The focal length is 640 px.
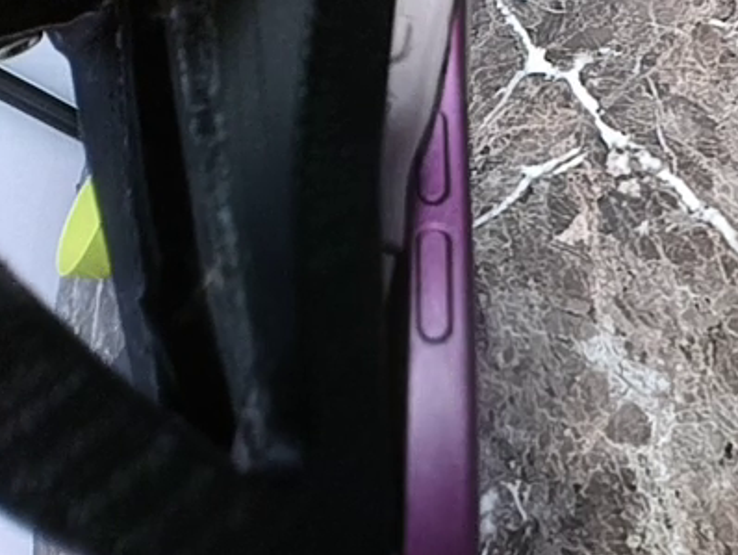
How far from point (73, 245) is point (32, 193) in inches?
10.74

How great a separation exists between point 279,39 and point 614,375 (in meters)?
0.203

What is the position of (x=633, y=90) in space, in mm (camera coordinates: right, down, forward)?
(114, -85, 256)

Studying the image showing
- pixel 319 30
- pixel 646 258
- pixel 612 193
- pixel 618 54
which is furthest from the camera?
pixel 618 54

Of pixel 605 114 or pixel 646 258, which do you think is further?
pixel 605 114

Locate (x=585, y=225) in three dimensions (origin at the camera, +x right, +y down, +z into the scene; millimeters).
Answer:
(87, -22, 248)

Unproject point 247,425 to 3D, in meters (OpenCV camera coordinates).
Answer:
(-0.009, 0.011, 0.047)

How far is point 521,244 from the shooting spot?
0.267 m

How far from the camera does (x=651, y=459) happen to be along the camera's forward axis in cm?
19.4

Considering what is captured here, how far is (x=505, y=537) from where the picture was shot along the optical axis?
22.1 centimetres

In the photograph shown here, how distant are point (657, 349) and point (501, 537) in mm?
91

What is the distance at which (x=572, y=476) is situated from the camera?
8.34 inches

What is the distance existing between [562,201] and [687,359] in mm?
90

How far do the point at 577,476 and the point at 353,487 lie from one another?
0.187 meters

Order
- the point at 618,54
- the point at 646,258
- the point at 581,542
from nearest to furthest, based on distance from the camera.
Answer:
1. the point at 581,542
2. the point at 646,258
3. the point at 618,54

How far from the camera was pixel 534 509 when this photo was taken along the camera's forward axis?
216 millimetres

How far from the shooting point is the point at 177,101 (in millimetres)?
54

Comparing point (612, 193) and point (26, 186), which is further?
point (26, 186)

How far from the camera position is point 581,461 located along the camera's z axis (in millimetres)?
212

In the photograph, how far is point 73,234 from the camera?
584mm

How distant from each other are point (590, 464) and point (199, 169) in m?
0.197

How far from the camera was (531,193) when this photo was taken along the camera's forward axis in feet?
0.897
